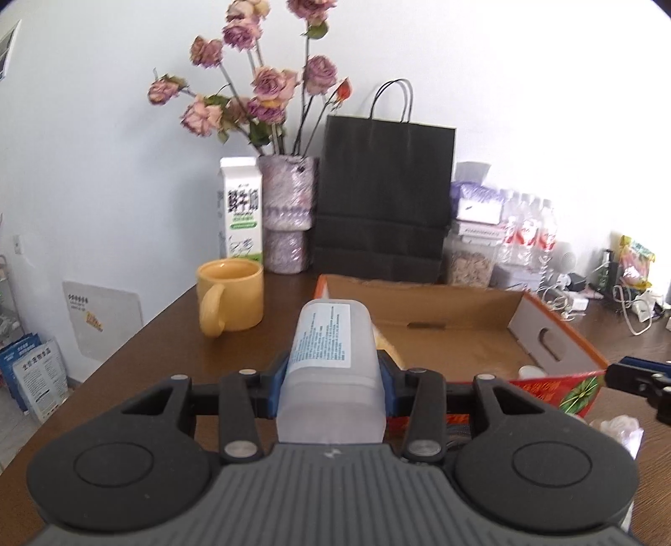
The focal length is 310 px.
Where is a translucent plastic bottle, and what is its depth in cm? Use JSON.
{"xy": [331, 395], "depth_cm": 9.9}
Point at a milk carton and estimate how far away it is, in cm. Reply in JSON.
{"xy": [238, 198], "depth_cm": 54.3}
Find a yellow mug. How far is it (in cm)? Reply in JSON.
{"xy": [229, 287], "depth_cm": 38.9}
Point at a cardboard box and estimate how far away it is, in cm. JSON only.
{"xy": [462, 332], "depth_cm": 45.3}
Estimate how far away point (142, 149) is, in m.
0.683
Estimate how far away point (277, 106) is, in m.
0.456
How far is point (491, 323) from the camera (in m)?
0.461
